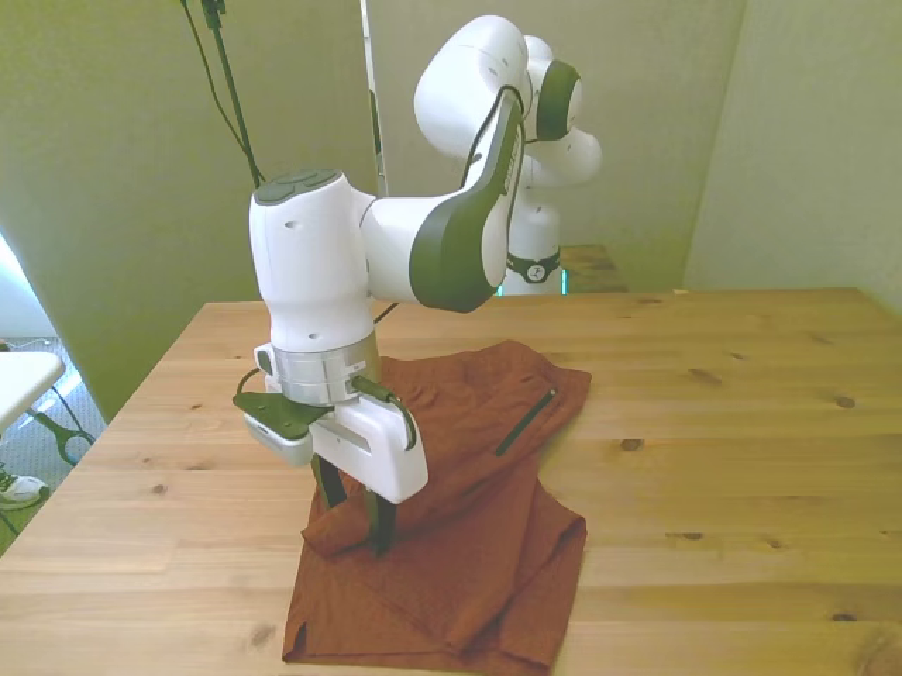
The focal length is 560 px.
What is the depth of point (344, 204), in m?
0.419
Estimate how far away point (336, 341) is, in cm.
43.7
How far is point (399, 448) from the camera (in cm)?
43.5
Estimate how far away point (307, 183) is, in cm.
40.8
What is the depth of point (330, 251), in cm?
41.3
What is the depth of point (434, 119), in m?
0.591
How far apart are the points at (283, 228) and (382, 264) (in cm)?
9.4
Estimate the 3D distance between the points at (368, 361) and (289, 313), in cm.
7.6
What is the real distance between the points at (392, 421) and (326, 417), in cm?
8.8
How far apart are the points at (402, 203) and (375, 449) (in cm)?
20.8
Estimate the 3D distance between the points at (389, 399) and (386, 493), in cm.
8.1
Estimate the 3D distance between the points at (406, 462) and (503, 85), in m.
0.425
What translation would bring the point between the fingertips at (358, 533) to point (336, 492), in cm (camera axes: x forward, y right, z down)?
1.2, -2.5, -3.8
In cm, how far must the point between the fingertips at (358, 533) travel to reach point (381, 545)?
4.7
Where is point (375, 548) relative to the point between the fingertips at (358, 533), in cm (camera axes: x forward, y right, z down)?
-4.3, 2.3, -0.1
